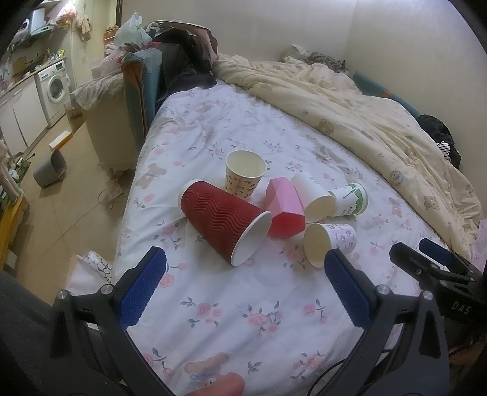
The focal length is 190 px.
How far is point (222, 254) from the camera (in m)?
0.23
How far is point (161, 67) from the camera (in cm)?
45.5
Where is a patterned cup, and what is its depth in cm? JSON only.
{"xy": [246, 167], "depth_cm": 30.0}
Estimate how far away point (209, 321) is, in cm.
18.6
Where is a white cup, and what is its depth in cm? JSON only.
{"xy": [322, 238], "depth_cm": 25.2}
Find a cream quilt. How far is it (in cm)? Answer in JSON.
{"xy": [376, 128], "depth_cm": 58.3}
